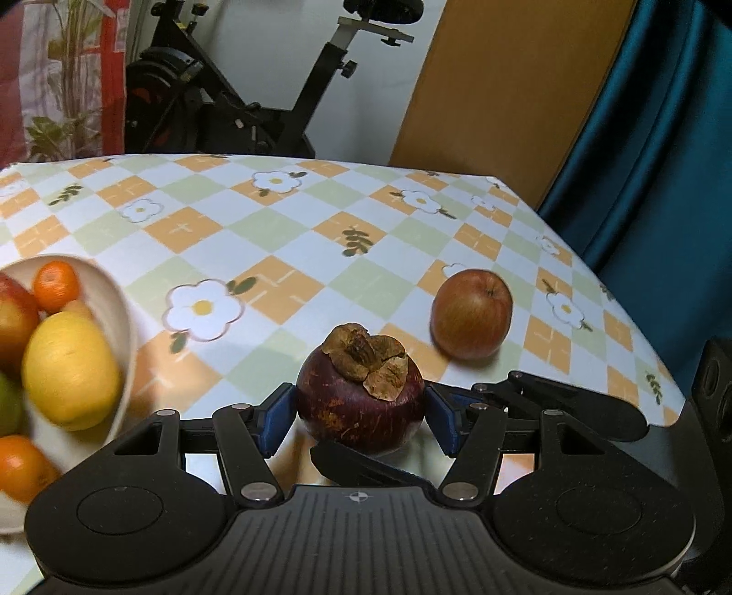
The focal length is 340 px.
Question: Which has the larger depth value, the lemon at 68,368 or the surface at 546,400?
Options: the lemon at 68,368 | the surface at 546,400
Answer: the surface at 546,400

Question: whats closer to the camera the checked floral tablecloth at 284,242 or the apple at 472,314
Options: the apple | the checked floral tablecloth
Answer: the apple

Question: From where this photo was taken, how far away is the cream bowl at 116,293?
Options: 305 mm | 171 mm
Answer: 171 mm

Question: In three-dimensional space, how far apart are the dark purple mangosteen at 361,403 and the checked floral tablecloth at 284,242?
Options: 99 mm | 71 mm | 196 mm | 139 mm
Answer: 196 mm

Question: The surface at 216,30 or the dark purple mangosteen at 361,403, which one's closer?
Options: the surface at 216,30 | the dark purple mangosteen at 361,403
Answer: the dark purple mangosteen at 361,403

Question: How far is the apple at 472,314 located from the surface at 216,30?
Options: 719 mm | 1357 mm
Answer: 1357 mm

Question: Is the surface at 84,300 more than 300 mm from where the picture was taken?
Options: Yes | No
Answer: No

Question: The surface at 436,40 — depth?
Options: 888 mm | 429 mm | 3808 mm | 1839 mm
Answer: 429 mm

